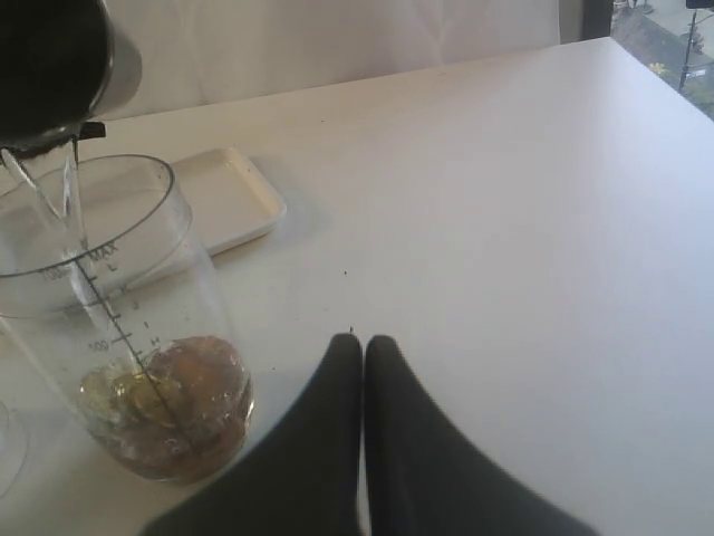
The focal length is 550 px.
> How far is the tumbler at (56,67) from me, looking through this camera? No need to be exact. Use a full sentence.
The tumbler at (56,67) sits 21 cm from the camera.
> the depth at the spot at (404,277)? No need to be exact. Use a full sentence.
Relative to the camera, the spot at (404,277) sits at a depth of 40 cm.
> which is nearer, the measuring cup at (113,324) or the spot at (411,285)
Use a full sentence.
Comparing the measuring cup at (113,324) and the spot at (411,285), the smaller distance from the camera belongs to the measuring cup at (113,324).
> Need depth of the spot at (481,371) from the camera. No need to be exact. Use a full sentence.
The spot at (481,371) sits 32 cm from the camera.
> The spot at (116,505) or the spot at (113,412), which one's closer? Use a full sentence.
Measured from the camera, the closer of the spot at (113,412) and the spot at (116,505) is the spot at (113,412).
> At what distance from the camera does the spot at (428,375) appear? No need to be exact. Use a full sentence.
The spot at (428,375) lies at roughly 32 cm from the camera.
